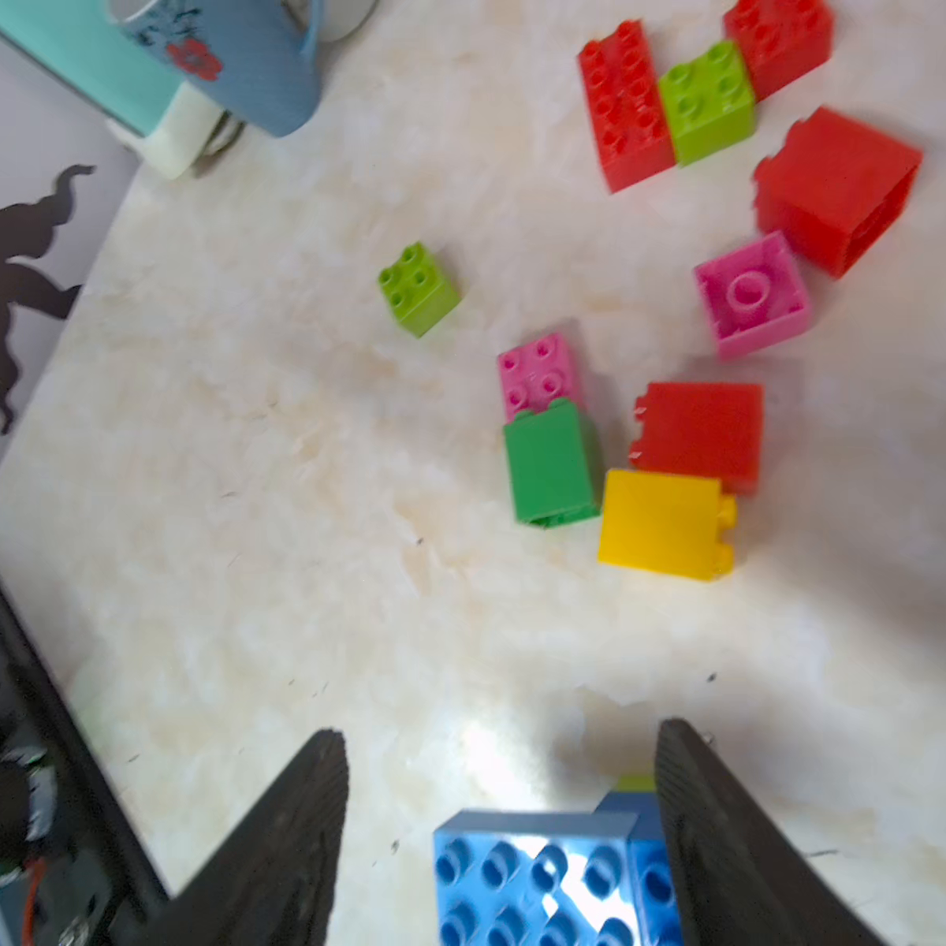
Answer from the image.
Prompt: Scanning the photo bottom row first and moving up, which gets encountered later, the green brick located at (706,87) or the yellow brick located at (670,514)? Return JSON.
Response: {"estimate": "the green brick"}

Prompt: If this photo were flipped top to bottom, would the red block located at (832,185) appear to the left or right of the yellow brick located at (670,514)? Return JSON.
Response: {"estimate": "right"}

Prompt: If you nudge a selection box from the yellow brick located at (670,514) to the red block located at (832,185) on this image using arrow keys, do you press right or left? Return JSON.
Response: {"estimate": "right"}

